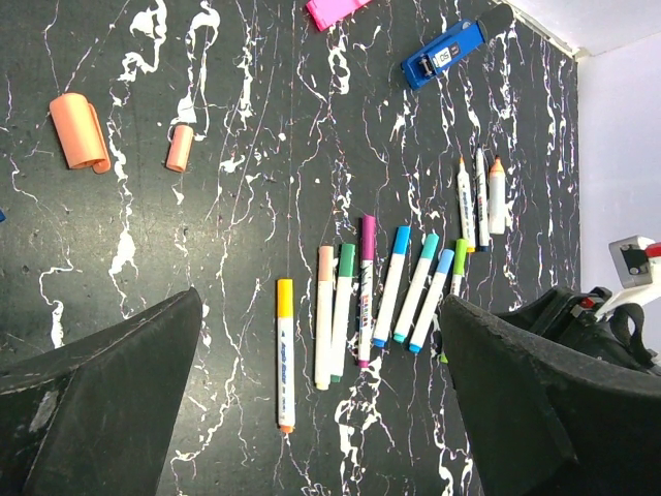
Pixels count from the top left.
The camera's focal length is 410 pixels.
Q1. Distance the end effector must still advance to draw even with the thicker white marker near (x=403, y=328) in centimetres?
A1. 12.0 cm

Q2. Estimate the straight-line distance from the gripper tips to the blue cap near (x=403, y=231). [centimetres]
A2. 27.7 cm

Q3. Along the direction of approach, how far does the orange cap near (x=72, y=113) lie ahead of the tips in centimetres?
A3. 12.4 cm

Q4. Left/right offset of the orange cap near (x=72, y=113) with respect to the end effector in centimetres?
A4. left 14.2 cm

Q5. Tell me the sideways offset of the thicker white marker near (x=403, y=328) relative to the end effector. [centimetres]
A5. right 8.0 cm

